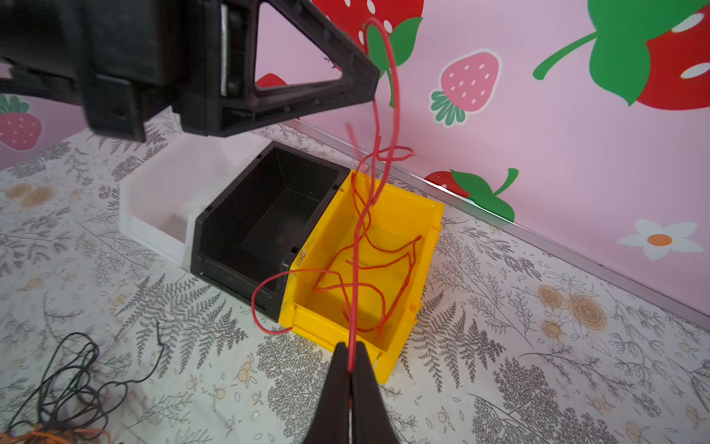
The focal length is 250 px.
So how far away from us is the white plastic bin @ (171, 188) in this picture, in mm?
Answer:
approximately 353 mm
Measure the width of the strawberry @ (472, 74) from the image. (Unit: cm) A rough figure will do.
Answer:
approximately 7 cm
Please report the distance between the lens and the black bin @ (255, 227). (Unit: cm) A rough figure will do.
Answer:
approximately 35 cm
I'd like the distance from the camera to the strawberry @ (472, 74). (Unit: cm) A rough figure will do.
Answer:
approximately 30 cm
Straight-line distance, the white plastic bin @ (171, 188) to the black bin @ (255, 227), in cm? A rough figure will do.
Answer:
approximately 13 cm
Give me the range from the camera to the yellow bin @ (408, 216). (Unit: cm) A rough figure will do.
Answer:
approximately 31 cm
